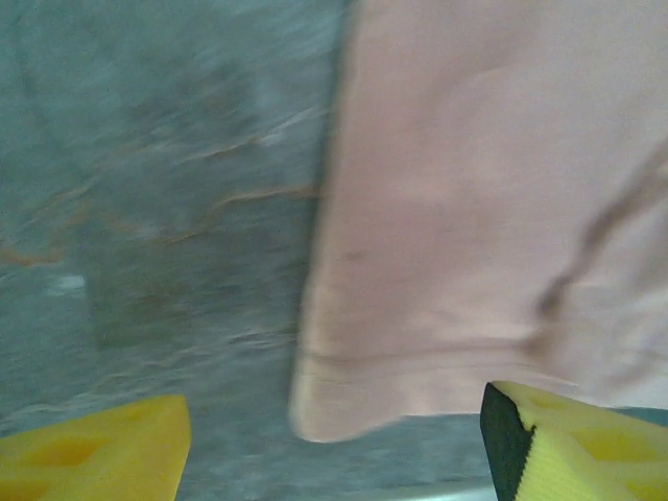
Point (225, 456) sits 13.2cm from the camera.
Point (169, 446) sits 8.3cm from the camera.
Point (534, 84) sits 12.4cm from the camera.
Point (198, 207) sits 10.7cm from the camera.
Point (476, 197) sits 13.0cm from the camera.
